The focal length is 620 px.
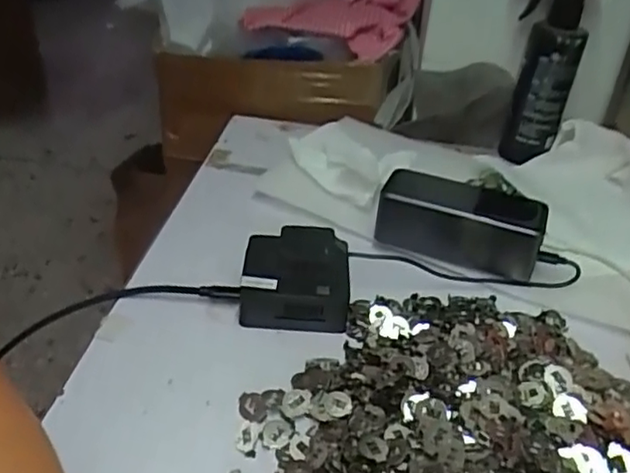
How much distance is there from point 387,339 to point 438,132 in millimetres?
355

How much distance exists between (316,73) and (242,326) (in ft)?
1.317

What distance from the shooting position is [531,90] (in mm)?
677

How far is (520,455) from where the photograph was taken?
332 mm

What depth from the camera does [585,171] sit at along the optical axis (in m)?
0.677

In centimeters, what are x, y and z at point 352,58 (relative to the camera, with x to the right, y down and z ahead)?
(4.5, -21.4, 74.6)

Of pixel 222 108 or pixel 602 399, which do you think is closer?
pixel 602 399

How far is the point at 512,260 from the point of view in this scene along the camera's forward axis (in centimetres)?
49.5

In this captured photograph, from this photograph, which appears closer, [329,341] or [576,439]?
[576,439]

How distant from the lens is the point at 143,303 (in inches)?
17.85

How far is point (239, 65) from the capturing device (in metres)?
0.724

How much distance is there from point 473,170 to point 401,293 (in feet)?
0.599

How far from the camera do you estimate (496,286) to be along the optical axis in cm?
49.3

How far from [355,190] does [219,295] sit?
17.2 cm

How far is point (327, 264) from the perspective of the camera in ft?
1.446

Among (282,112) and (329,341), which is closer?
(329,341)

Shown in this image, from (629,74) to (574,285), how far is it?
277 millimetres

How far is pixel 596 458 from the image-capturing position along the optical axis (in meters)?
0.351

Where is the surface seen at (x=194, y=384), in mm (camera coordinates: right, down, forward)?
(-76, 94, 392)

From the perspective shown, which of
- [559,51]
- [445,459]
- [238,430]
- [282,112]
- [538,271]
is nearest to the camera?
[445,459]

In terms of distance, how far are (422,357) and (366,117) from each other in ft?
1.315

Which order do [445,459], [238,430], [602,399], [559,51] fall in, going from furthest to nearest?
[559,51] > [602,399] > [238,430] > [445,459]

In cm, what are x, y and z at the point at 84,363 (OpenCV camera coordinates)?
(-15.0, 8.3, 40.4)
